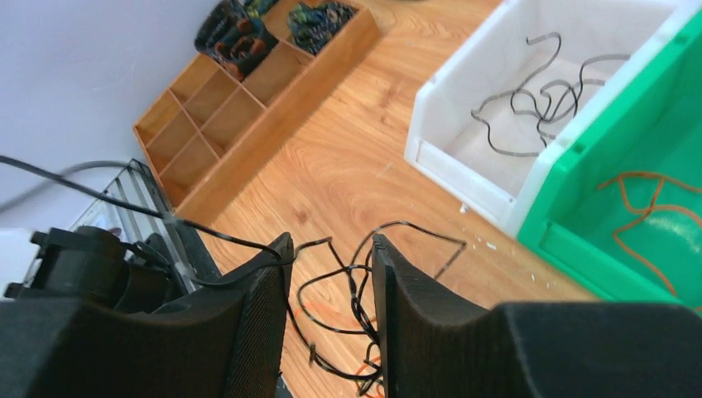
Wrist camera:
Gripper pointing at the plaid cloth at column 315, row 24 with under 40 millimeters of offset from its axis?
no
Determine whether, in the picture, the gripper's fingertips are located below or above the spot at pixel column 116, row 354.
In the picture, the gripper's fingertips are above the spot at pixel column 116, row 354.
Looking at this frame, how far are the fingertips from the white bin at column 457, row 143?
22.8 centimeters from the fingertips.
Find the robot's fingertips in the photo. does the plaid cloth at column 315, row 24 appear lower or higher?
The plaid cloth at column 315, row 24 is higher in the photo.
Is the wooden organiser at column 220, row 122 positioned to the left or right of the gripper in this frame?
Going by the photo, left.
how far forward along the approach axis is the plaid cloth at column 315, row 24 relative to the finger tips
About 36.2 centimeters.
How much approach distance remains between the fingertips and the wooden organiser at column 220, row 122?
31.1 centimeters ahead.
